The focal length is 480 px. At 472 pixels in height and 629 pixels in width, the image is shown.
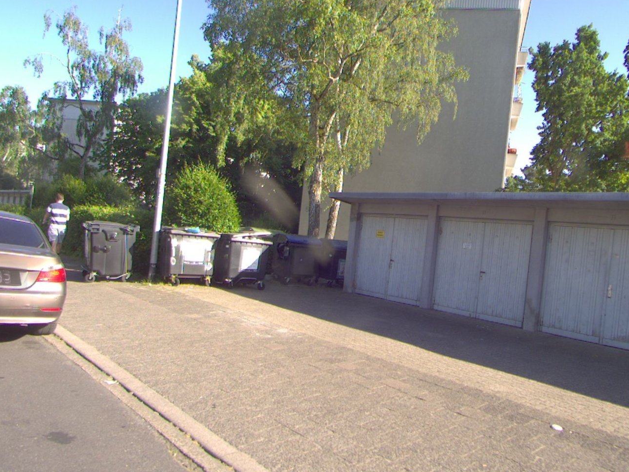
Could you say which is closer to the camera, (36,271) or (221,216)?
(36,271)

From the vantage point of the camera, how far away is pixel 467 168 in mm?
24417

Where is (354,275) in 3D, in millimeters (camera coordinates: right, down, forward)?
(1184, 1120, 14032)

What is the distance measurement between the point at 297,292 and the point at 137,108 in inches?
1969

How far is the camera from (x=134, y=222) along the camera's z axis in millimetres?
13211

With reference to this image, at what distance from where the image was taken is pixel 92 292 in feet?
33.6

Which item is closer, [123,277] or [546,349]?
[546,349]

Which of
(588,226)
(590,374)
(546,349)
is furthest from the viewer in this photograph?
(588,226)

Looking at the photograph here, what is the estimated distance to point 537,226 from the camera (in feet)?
32.0

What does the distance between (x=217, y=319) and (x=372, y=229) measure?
6544 millimetres

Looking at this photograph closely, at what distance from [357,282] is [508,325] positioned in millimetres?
4916

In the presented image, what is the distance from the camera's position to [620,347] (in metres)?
8.41

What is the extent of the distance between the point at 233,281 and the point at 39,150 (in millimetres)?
26175

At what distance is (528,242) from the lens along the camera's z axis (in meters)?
10.0

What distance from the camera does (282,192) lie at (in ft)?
159

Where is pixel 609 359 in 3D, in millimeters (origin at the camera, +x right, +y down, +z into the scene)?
(4965, 2003, 7535)

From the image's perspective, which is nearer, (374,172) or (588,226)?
(588,226)

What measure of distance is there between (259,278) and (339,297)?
2.13 metres

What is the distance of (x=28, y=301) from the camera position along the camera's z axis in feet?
18.5

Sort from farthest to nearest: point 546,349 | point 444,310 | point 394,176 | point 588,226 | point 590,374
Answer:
point 394,176, point 444,310, point 588,226, point 546,349, point 590,374

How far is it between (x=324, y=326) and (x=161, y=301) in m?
3.39

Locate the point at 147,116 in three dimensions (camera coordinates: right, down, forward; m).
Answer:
(-15.41, -10.75, 48.11)

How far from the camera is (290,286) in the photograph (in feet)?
47.3
